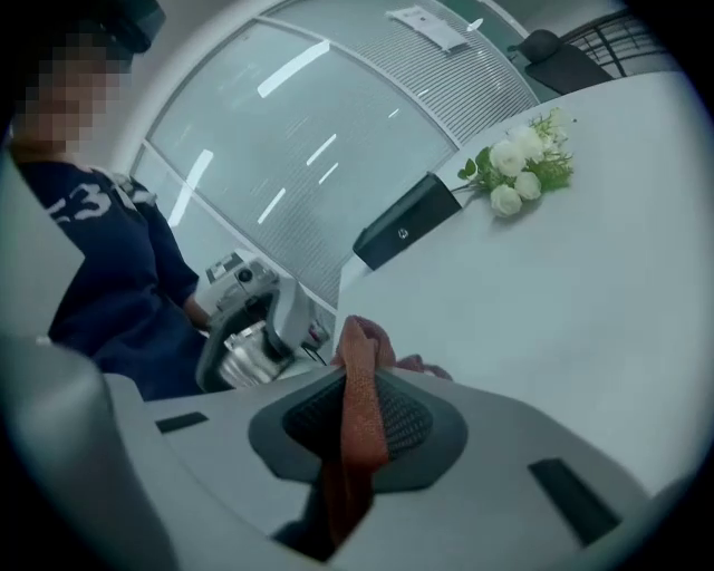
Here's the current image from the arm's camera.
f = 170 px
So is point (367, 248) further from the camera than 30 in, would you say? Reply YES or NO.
NO.
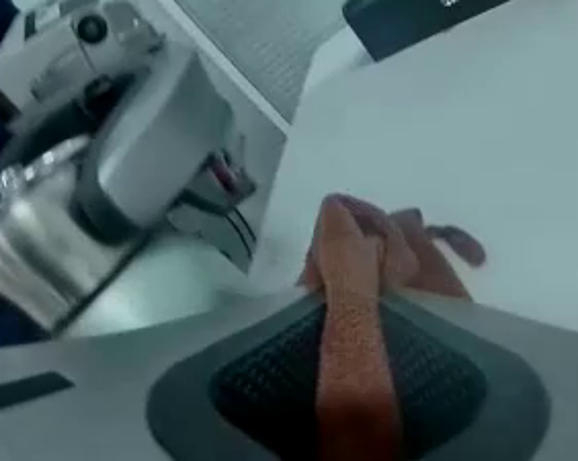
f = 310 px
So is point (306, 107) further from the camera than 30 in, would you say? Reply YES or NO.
NO.
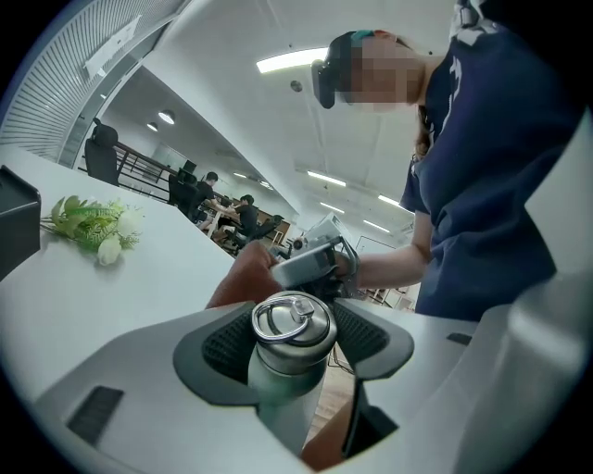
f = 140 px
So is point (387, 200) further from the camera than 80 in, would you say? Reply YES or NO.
YES.
